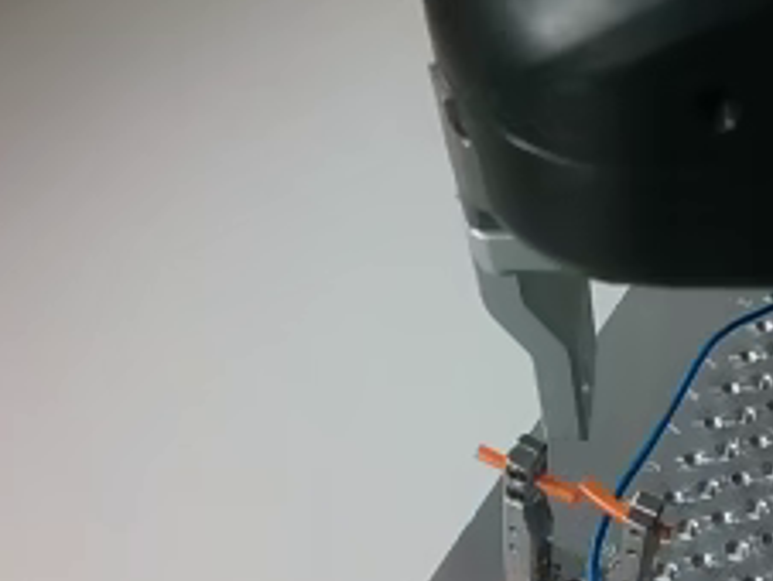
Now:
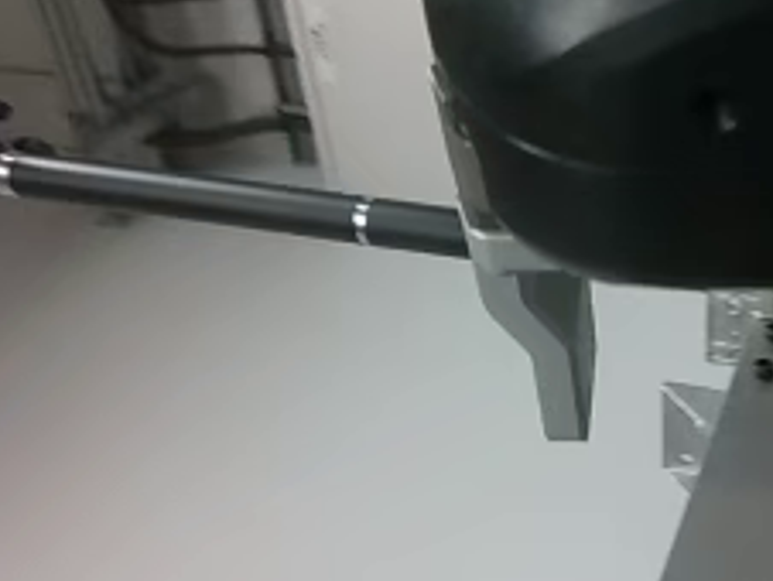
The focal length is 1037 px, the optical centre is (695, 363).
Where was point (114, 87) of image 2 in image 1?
out of view
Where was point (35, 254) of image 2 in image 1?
out of view
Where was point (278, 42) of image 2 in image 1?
out of view
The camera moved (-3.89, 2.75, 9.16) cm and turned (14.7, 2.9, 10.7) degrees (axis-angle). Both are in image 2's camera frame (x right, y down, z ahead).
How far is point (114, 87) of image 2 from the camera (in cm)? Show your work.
Match in image 1: out of view, so can't triangulate
Depth by eye ≈ 209.1 cm
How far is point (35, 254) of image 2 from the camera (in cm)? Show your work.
Match in image 1: out of view, so can't triangulate
Depth by eye ≈ 199.2 cm
